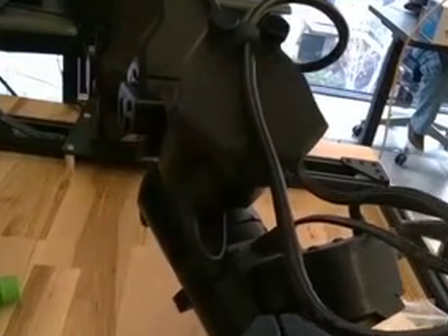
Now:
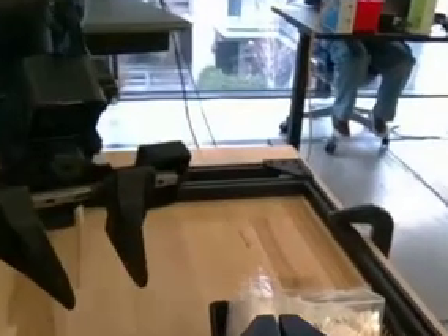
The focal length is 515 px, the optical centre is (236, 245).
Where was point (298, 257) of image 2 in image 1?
hidden
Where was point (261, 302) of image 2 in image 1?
hidden
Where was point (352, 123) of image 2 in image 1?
[428, 138]
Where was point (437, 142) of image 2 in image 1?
out of view
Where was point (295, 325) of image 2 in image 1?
on the gripper
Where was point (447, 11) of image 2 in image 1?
out of view
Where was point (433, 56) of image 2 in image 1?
out of view
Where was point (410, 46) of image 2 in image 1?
out of view
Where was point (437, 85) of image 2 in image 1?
out of view
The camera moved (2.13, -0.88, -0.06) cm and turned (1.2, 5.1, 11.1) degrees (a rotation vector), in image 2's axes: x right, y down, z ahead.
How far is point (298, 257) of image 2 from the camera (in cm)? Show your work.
Match in image 1: hidden, so can't triangulate
Estimated depth ≈ 60.4 cm
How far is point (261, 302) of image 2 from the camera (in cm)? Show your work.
Match in image 1: hidden, so can't triangulate
Estimated depth ≈ 39.0 cm
